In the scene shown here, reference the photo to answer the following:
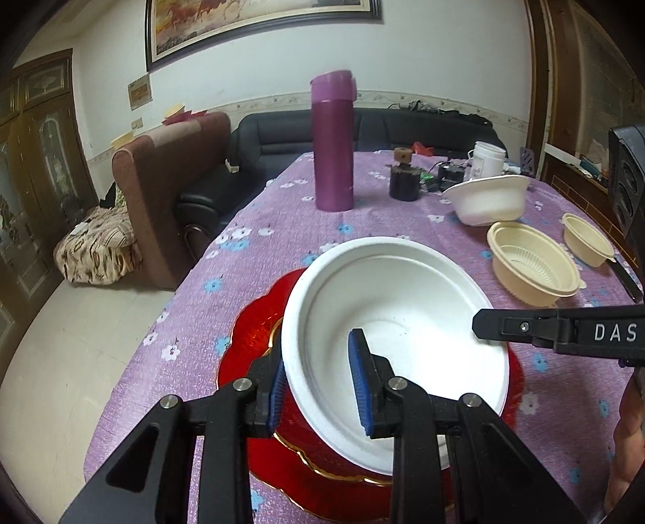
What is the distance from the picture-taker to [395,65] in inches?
46.92

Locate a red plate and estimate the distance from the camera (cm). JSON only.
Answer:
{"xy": [257, 334], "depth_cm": 17.1}

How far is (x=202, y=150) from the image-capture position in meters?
1.310

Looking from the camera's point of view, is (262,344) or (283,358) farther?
(262,344)

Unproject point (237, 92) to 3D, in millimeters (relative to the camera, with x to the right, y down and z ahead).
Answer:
(-630, -1337, 1422)

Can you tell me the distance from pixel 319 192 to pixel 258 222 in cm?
10.7

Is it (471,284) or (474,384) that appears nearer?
(474,384)

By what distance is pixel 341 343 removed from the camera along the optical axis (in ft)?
0.451

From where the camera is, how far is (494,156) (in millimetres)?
431

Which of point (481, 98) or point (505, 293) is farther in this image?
point (481, 98)

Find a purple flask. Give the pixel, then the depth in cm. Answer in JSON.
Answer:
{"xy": [333, 140], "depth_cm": 32.6}

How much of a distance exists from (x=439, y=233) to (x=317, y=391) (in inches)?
12.31

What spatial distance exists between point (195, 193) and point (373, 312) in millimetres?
1306

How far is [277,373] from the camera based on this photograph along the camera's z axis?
3.46 inches

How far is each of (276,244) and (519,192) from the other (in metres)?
0.340

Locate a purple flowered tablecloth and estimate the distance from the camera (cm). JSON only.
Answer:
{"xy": [281, 225], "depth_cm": 35.1}

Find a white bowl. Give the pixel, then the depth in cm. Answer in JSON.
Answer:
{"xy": [407, 307], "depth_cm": 15.9}

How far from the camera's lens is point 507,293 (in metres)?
0.235

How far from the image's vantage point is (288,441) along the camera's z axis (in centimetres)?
11.8

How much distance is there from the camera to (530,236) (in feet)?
0.862

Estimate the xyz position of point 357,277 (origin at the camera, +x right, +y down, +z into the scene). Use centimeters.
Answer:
(2.1, 0.4, 14.6)
